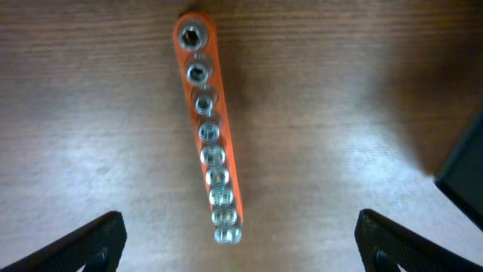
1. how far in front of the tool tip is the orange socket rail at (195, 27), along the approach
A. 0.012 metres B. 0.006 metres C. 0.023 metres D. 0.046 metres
C
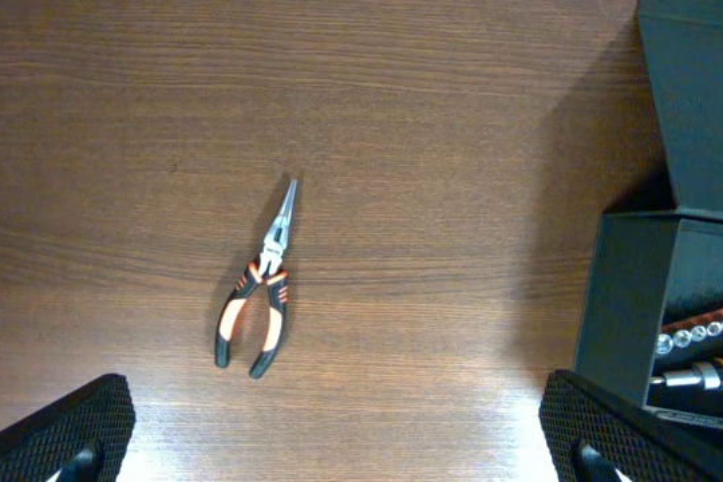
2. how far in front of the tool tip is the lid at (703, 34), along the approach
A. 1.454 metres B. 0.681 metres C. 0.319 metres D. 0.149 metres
C
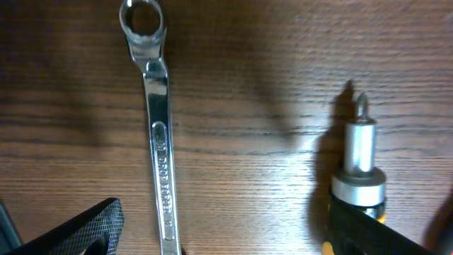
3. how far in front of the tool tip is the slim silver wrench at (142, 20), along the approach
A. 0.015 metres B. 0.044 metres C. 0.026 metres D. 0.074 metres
C
